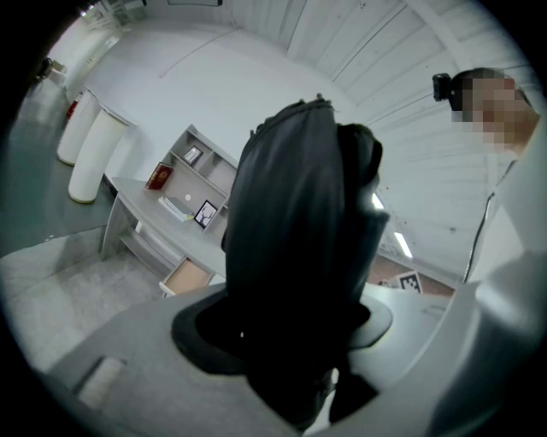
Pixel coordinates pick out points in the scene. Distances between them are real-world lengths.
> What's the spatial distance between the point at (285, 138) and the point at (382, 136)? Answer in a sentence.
Measured in 3D, the distance from the point at (285, 138) to the point at (382, 136) is 225.3 cm.
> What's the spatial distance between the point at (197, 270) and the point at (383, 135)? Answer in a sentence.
Measured in 3D, the distance from the point at (197, 270) to the point at (383, 135) is 255.5 cm.
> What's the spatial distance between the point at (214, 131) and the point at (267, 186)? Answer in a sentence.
Measured in 3D, the distance from the point at (214, 131) to the point at (267, 186) is 125.7 cm.
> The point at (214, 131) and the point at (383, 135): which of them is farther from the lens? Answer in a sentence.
Between the point at (214, 131) and the point at (383, 135), the one lying at greater depth is the point at (383, 135).
